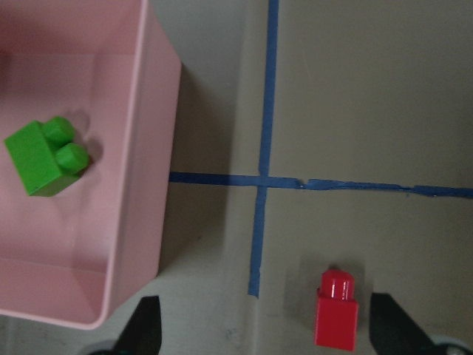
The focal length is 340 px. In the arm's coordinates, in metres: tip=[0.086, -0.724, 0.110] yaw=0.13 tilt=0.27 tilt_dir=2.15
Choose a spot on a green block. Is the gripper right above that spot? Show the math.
Green block: at (48, 162)
Spot straight below the gripper: (271, 268)
Gap right in the image: about -0.174 m
Gap up in the image: about 0.088 m
Image right, in the arm's axes = (cos(yaw), sin(yaw)) = (cos(0.13), sin(0.13)) = (0.992, 0.130)
Image up, in the arm's axes = (-sin(yaw), cos(yaw)) = (-0.130, 0.992)
Move = gap right * image right + gap up * image up = -0.174 * (0.992, 0.130) + 0.088 * (-0.130, 0.992) = (-0.184, 0.065) m
New position = tip + move = (0.086, -0.724) + (-0.184, 0.065) = (-0.098, -0.659) m
Length of the move = sqrt((-0.184)^2 + 0.065^2) = 0.195 m
Lined up (within 0.02 m)? 0.195 >= 0.02, so no
